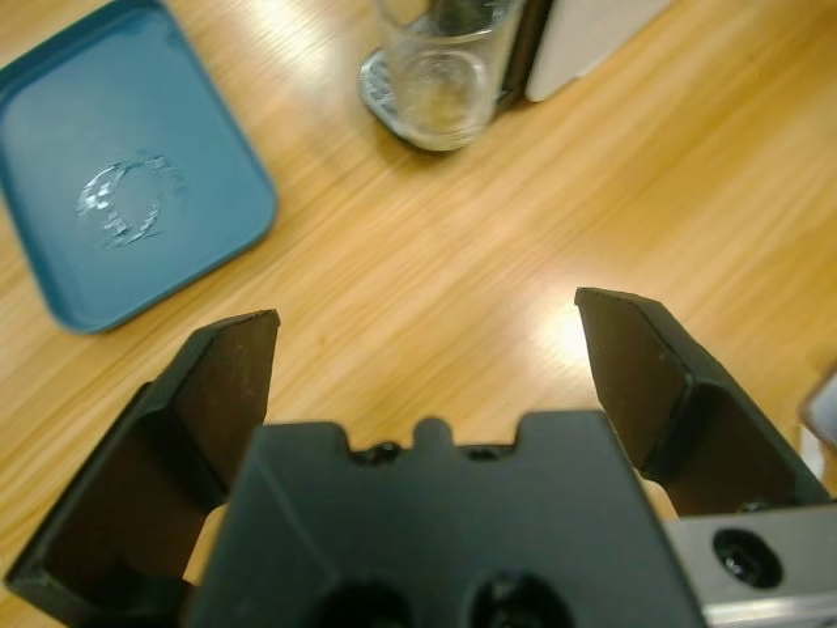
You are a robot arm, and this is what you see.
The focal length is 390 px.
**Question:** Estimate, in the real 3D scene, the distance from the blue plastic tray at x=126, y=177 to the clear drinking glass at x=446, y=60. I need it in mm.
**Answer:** about 242 mm

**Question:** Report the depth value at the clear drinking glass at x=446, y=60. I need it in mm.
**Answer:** about 187 mm

